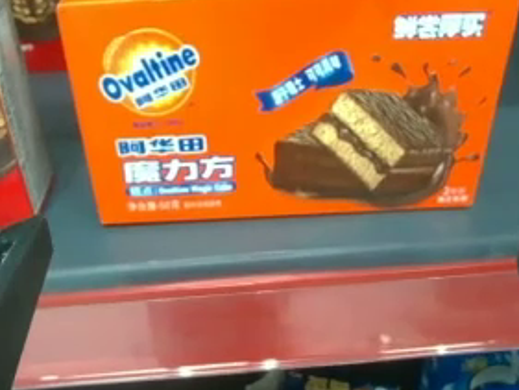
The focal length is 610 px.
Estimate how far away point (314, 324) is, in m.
0.254
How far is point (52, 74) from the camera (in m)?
0.414
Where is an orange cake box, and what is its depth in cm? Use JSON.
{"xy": [287, 85], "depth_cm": 24.5}
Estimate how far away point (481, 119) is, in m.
0.251
